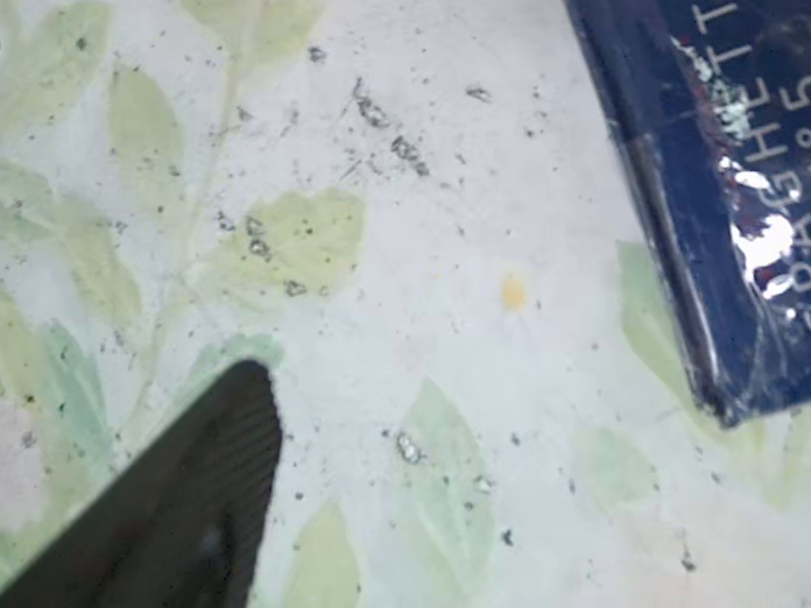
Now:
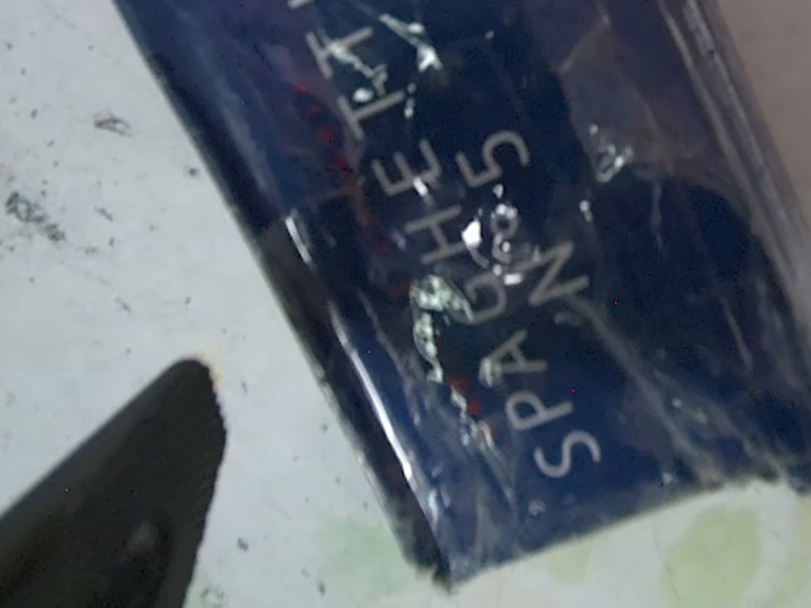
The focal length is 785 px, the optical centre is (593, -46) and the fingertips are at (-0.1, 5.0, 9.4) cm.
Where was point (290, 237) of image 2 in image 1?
[648, 145]
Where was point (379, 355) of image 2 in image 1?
[701, 230]
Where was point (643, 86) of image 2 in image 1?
out of view
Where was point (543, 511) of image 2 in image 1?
[804, 363]
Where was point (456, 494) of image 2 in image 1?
[737, 347]
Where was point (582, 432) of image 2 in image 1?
out of view
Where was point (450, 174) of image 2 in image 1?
[774, 101]
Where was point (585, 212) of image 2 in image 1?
out of view
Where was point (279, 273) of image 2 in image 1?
[634, 170]
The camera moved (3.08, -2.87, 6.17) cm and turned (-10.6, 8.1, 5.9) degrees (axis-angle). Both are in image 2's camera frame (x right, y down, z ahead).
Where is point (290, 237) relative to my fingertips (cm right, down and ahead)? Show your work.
In image 1: (648, 145)
Lens distortion: small
Without the rotation = (648, 145) rotated by (10.6, -8.1, -5.9) degrees = (548, -5)
Disparity in x = 548 - 290 = 258 px
Pixels from centre = 548 - 593 = -45 px
Depth = (focal length × move right - pixels from centre × move ahead) / disparity = (785 × 3.08 - (-45) × 6.17) / 258 = (2417.8 - (-277.65)) / 258 = 2695.45 / 258 = 10.4 cm
Right of the camera ≈ -4.0 cm
Down from the camera ≈ 3.5 cm
From the fingertips = (right, down, depth) - fingertips = (-4.0, 3.5, 10.4) - (-0.1, 5.0, 9.4) = (-3.9, -1.5, 1.0) cm
Between the fingers? no
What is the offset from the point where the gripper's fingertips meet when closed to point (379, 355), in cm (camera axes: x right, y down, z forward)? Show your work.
In image 1: (701, 230)
Lens distortion: small
Without the rotation = (701, 230) rotated by (10.6, -8.1, -5.9) degrees = (606, 67)
Disparity in y = 67 - 355 = -288 px
Pixels from centre = 67 - (-46) = 113 px
Depth = (focal length × move down - pixels from centre × move ahead) / disparity = (785 × (-2.87) - 113 × 6.17) / (-288) = (-2252.95 - 697.21) / (-288) = -2950.16 / (-288) = 10.2 cm
Right of the camera ≈ -2.8 cm
Down from the camera ≈ 4.9 cm
From the fingertips = (right, down, depth) - fingertips = (-2.8, 4.9, 10.2) - (-0.1, 5.0, 9.4) = (-2.7, -0.1, 0.8) cm
Between the fingers? maybe
